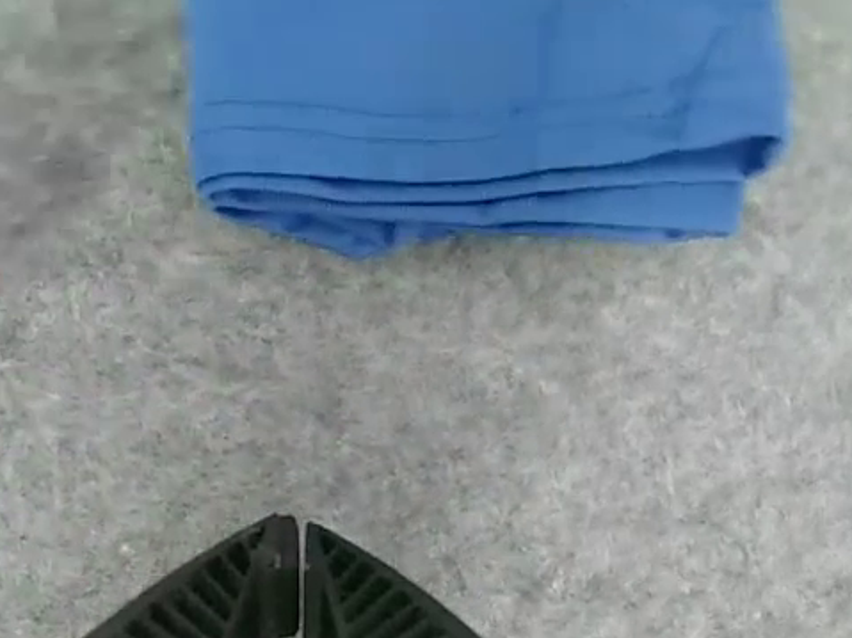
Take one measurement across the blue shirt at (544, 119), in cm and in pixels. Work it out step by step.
Actual span ≈ 13.6 cm
Edge pixels: (189, 119), (788, 119)
Span in pixels = 788 - 189 = 599 px
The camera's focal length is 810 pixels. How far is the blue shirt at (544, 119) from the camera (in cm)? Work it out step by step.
Distance = focal length × actual span / span in pixels = 810 × 13.6 / 599 = 18.4 cm
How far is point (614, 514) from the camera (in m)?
0.24
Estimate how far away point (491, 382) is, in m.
0.23
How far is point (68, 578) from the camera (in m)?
0.23
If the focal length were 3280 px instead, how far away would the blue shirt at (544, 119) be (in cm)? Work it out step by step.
Distance = focal length × actual span / span in pixels = 3280 × 13.6 / 599 = 74.5 cm
